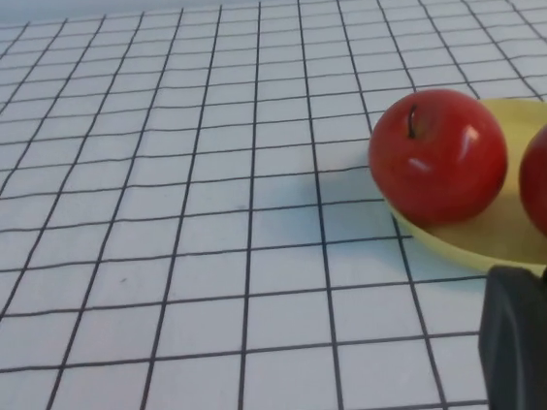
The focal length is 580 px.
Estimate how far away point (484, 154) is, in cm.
32.6
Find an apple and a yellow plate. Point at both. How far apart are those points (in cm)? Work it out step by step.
Apple: pixel (436, 145), depth ≈ 32.7 cm
Yellow plate: pixel (500, 236), depth ≈ 35.8 cm
Gap across the image ≈ 7.0 cm
Depth gap = 35.8 - 32.7 = 3.1 cm
Total distance = √(gap across the image² + depth gap²) = √(7.0² + 3.1²) = 7.7 cm
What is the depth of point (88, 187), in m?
0.449
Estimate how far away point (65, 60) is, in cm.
65.0
